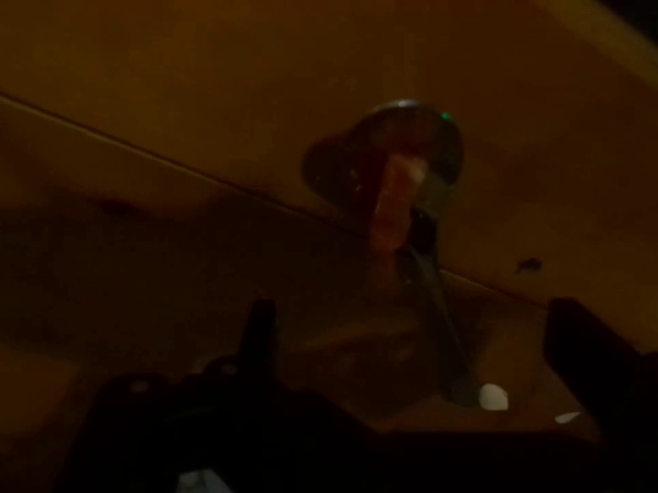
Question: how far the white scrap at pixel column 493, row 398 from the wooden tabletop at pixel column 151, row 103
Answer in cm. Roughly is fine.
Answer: 20 centimeters

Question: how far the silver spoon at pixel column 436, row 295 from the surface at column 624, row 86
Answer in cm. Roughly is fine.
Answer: 9 centimeters

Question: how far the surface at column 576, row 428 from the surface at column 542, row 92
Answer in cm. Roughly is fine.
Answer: 21 centimeters

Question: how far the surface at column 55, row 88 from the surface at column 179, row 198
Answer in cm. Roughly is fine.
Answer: 4 centimeters

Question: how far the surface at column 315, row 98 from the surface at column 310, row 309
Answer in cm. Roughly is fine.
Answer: 9 centimeters

